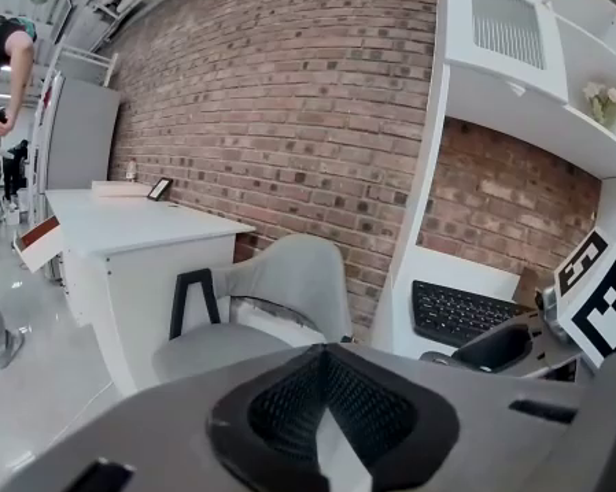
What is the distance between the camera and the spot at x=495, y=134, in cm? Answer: Roughly 49.0 centimetres.
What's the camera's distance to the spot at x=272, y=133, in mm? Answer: I'd say 777 millimetres.
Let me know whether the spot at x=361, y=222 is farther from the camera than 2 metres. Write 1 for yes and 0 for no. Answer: 0
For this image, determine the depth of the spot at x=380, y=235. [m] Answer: About 0.696 metres.
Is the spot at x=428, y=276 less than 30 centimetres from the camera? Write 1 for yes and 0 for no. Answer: 0
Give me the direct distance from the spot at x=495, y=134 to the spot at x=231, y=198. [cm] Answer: Straight line: 106.6 centimetres.
